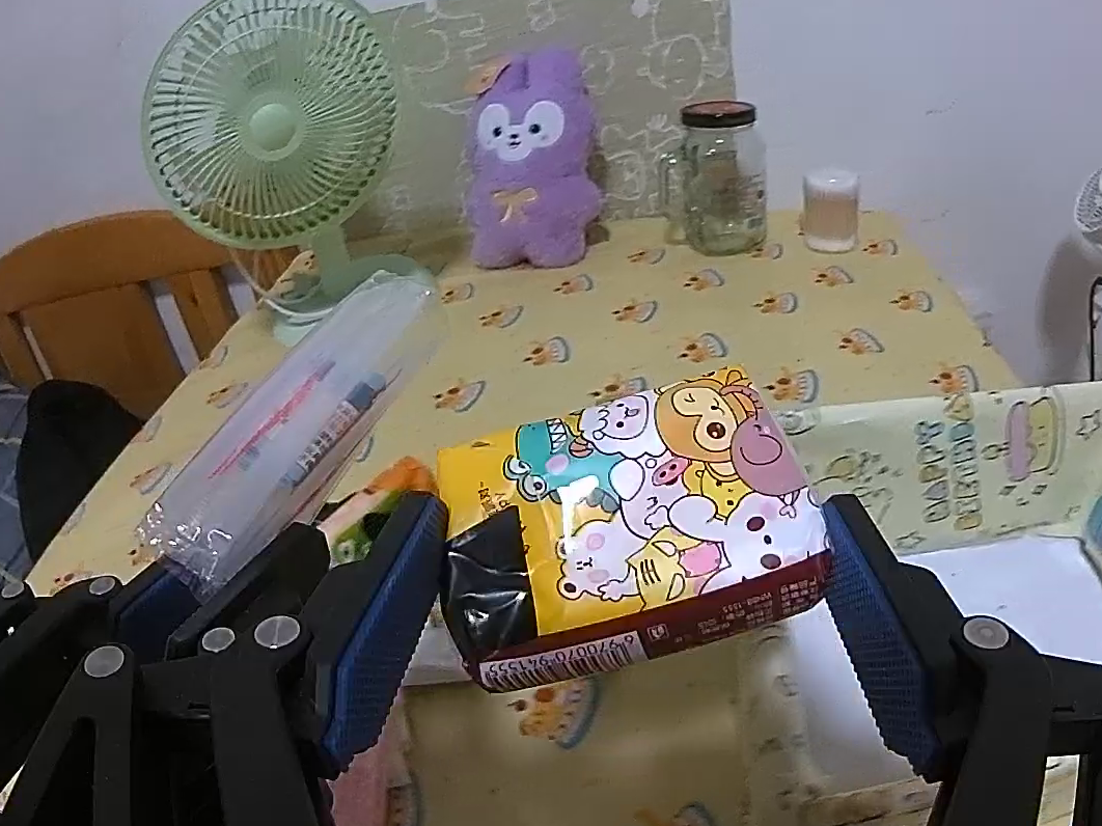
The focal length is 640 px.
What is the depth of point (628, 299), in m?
0.56
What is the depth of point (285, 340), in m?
0.55
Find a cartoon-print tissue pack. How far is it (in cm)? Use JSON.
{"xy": [656, 522], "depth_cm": 11.3}
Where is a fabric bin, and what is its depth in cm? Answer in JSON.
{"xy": [1100, 466], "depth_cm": 23.9}
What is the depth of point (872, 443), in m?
0.24
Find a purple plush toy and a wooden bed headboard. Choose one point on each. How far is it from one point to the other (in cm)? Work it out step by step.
Purple plush toy: pixel (529, 203), depth ≈ 60.0 cm
Wooden bed headboard: pixel (91, 287), depth ≈ 74.2 cm
Gap in the image plane ≈ 75.7 cm
Depth gap = 74.2 - 60.0 = 14.2 cm
Total distance = sqrt(gap in the image plane^2 + depth gap^2) = sqrt(75.7^2 + 14.2^2) = 77.0 cm
